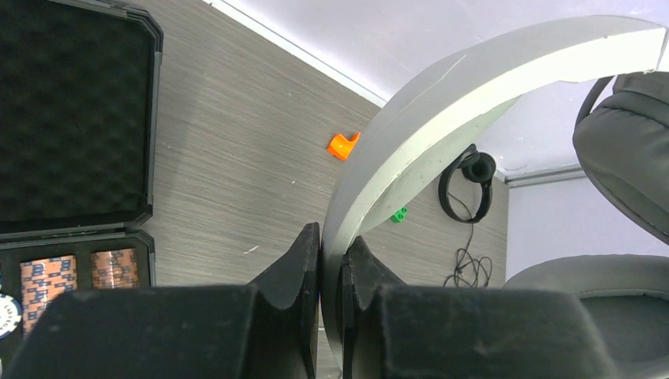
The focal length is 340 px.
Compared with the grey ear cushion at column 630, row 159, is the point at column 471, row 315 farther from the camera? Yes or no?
no

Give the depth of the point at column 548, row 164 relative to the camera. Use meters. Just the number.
0.848

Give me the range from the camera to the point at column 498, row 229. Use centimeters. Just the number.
87.5

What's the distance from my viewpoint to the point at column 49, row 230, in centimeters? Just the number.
31.5

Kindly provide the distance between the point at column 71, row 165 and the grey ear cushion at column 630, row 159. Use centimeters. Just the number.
40.1

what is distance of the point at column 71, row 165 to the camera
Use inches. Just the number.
12.3

